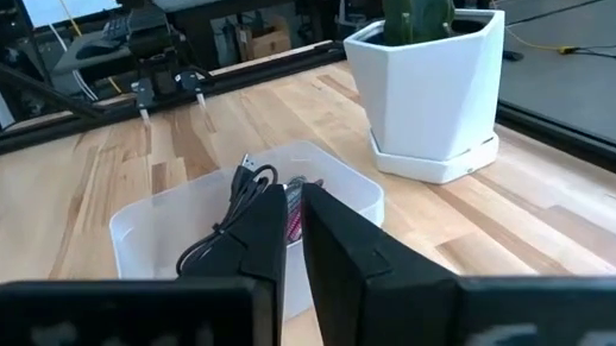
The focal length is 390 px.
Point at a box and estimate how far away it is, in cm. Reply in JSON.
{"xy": [261, 44], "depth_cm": 346.0}
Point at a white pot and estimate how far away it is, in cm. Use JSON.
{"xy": [427, 83], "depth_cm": 33.8}
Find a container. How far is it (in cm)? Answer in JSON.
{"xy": [165, 221], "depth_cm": 33.9}
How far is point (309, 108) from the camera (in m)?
0.616
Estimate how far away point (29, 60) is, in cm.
336.0
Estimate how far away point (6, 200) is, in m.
0.532
